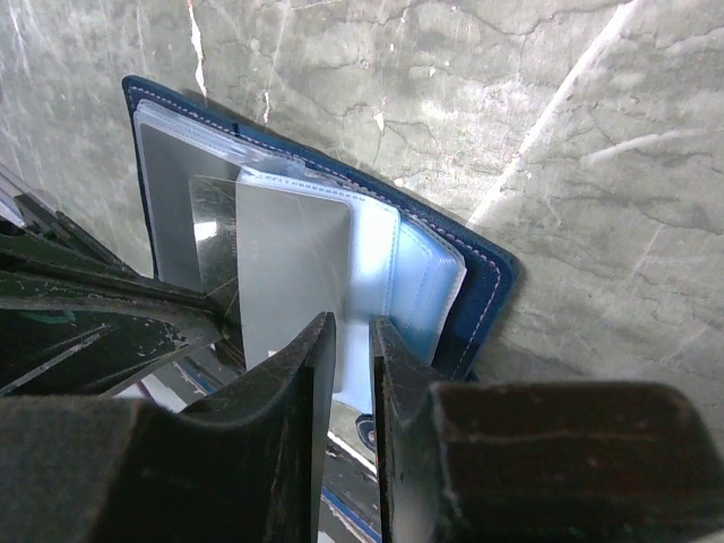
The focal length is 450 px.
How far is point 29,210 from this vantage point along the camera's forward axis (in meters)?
0.404

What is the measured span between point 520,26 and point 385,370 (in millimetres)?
77

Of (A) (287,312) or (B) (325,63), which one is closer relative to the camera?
(B) (325,63)

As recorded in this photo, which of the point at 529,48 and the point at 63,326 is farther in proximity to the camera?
the point at 63,326

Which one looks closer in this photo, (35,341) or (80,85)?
(35,341)

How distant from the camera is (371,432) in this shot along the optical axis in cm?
19.8

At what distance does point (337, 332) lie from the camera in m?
0.160

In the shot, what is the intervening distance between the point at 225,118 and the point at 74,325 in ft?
0.294

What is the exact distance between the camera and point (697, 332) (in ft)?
0.304

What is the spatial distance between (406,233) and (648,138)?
0.202ft

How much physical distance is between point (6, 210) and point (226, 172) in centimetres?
51.5

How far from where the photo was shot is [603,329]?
0.106 m

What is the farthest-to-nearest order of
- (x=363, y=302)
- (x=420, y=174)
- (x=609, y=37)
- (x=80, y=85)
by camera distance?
(x=80, y=85)
(x=363, y=302)
(x=420, y=174)
(x=609, y=37)

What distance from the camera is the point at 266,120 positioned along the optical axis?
152 millimetres

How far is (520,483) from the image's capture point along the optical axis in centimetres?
3.1

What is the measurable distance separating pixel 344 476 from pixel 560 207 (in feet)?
0.649

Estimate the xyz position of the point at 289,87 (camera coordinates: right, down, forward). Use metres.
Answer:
(-0.025, -0.056, 0.138)

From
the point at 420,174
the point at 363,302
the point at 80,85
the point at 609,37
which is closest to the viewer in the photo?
the point at 609,37

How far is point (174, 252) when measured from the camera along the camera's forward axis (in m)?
0.194

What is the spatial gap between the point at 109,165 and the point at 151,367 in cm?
15.4

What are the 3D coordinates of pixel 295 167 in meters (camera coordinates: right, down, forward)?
(-0.024, -0.032, 0.141)

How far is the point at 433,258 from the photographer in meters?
0.122

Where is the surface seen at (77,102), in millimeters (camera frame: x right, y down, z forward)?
(-166, -94, 250)
